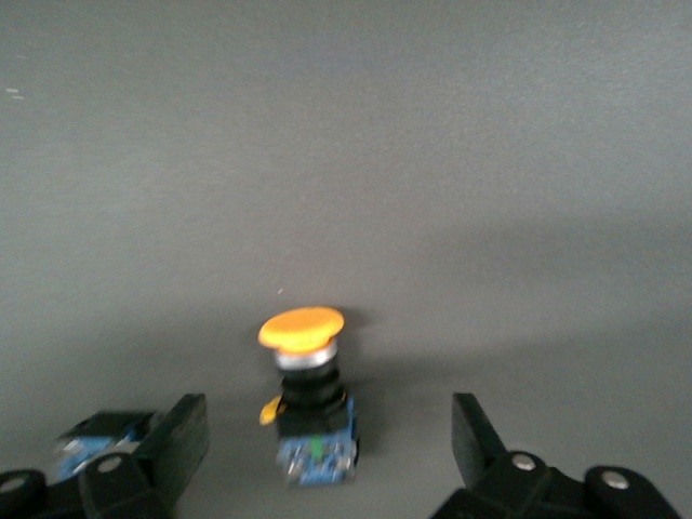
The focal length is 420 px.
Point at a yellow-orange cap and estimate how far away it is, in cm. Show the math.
Location: (301, 330)
Endpoints: (260, 330), (338, 330)
Apparent size = 338 - 260 = 78 px
Real size ≈ 3.6 cm
Distance = focal length · real size / apparent size = 420 · 3.6 / 78 = 19.4 cm
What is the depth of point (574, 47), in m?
0.189
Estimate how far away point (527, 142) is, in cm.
19.6
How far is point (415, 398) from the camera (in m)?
0.216
